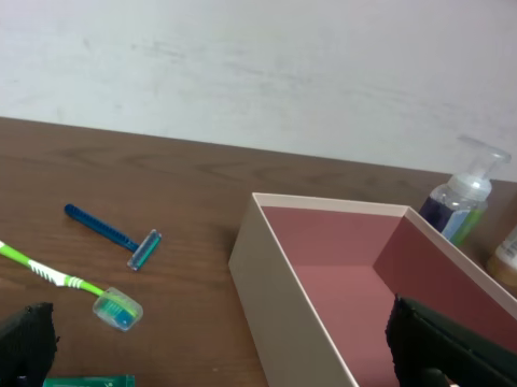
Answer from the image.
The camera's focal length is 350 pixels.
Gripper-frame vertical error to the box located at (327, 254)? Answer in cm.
Down 17 cm.
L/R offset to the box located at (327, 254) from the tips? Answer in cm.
Right 13 cm.
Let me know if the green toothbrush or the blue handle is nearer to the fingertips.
The green toothbrush.
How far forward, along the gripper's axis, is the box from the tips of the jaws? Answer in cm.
27 cm.
